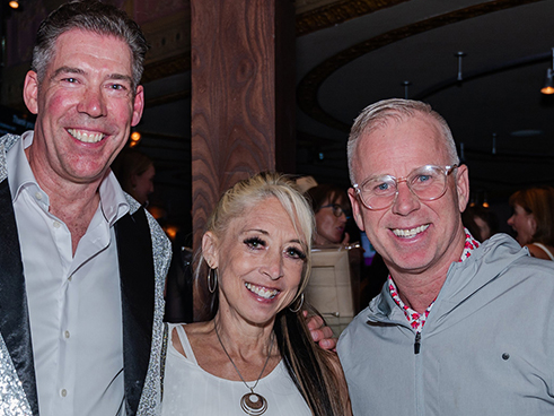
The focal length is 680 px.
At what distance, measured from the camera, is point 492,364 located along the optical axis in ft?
5.02

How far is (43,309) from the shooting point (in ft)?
5.03

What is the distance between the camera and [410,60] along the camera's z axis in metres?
7.43

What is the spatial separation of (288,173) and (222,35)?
1.83ft

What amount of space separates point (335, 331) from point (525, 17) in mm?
4749

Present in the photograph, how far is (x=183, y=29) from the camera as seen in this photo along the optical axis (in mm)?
6295

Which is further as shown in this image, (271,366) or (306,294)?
(306,294)

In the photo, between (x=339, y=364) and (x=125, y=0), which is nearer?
(x=339, y=364)

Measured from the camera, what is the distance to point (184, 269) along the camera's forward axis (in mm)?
3039

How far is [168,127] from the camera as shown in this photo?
9962mm

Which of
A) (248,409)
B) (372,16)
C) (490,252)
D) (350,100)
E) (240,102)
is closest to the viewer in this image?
(490,252)

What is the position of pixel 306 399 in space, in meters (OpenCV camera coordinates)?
(0.09, 0.57, 2.03)

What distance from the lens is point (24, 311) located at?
4.76 feet

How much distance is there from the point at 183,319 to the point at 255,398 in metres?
1.30

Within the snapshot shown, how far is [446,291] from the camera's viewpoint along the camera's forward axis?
1.63 m

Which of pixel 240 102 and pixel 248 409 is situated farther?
pixel 240 102

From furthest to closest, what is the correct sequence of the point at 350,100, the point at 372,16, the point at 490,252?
the point at 350,100
the point at 372,16
the point at 490,252

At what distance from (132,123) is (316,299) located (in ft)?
3.60

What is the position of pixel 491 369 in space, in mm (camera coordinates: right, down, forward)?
(471, 354, 1529)

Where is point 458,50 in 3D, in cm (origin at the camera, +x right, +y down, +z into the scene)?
(188, -164, 717)

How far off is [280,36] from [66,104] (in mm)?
1030

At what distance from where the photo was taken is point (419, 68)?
7.73 m

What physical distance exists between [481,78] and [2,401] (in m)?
7.65
